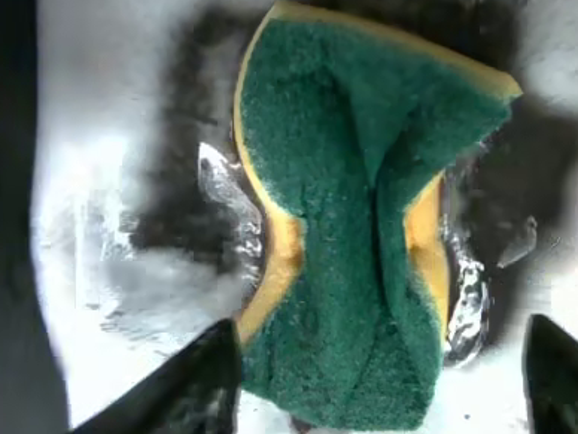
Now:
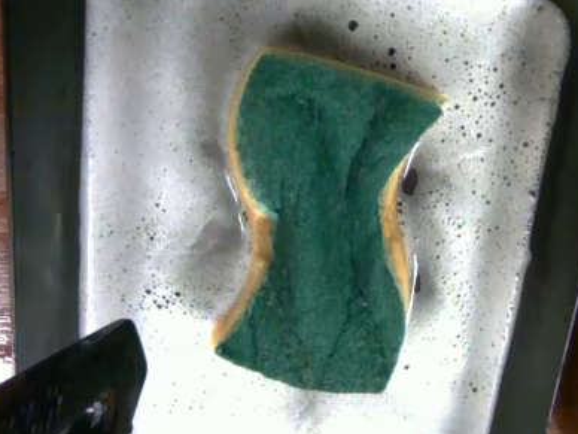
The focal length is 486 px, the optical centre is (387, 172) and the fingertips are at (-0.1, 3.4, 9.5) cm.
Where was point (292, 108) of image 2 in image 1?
[311, 91]
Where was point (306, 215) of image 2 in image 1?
[332, 227]
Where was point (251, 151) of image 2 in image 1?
[261, 149]
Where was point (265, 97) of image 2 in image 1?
[275, 79]
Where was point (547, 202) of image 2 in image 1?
out of view
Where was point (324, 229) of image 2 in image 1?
[352, 242]
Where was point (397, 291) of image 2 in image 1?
[427, 315]
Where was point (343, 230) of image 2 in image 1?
[370, 239]
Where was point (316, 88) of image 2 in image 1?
[343, 65]
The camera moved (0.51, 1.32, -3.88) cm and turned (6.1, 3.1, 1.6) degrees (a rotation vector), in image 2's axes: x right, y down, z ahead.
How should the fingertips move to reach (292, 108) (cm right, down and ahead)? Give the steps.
Match in image 1: (311, 91)
Lens distortion: small
Without the rotation = (311, 91) rotated by (-6.1, -3.1, -1.6) degrees = (283, 145)
Parallax in y = 145 - 108 = 37 px
Pixels from centre = 145 - 172 = -27 px
Depth = (focal length * move down - pixels from centre * move ahead) / parallax = (486 * 1.32 - (-27) * (-3.88)) / 37 = (641.52 - 104.76) / 37 = 536.76 / 37 = 14.5 cm
Right of the camera = (x - centre x) * depth / focal length = (292 - 387) * 14.5 / 486 = -2.8 cm
Down from the camera = (y - centre y) * depth / focal length = (108 - 172) * 14.5 / 486 = -1.9 cm
From the fingertips = (right, down, depth) - fingertips = (-2.8, -1.9, 14.5) - (-0.1, 3.4, 9.5) = (-2.7, -5.3, 5.0) cm
Would the fingertips close on that exact spot? no
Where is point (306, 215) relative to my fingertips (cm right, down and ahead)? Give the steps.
Match in image 1: (332, 227)
Lens distortion: small
Without the rotation = (332, 227) rotated by (-6.1, -3.1, -1.6) degrees = (306, 283)
Parallax in y = 283 - 215 = 68 px
Pixels from centre = 283 - 172 = 111 px
Depth = (focal length * move down - pixels from centre * move ahead) / parallax = (486 * 1.32 - 111 * (-3.88)) / 68 = (641.52 - (-430.68)) / 68 = 1072.2 / 68 = 15.8 cm
Right of the camera = (x - centre x) * depth / focal length = (306 - 387) * 15.8 / 486 = -2.6 cm
Down from the camera = (y - centre y) * depth / focal length = (215 - 172) * 15.8 / 486 = 1.4 cm
From the fingertips = (right, down, depth) - fingertips = (-2.6, 1.4, 15.8) - (-0.1, 3.4, 9.5) = (-2.5, -2.0, 6.3) cm
Would the fingertips close on that exact spot? no
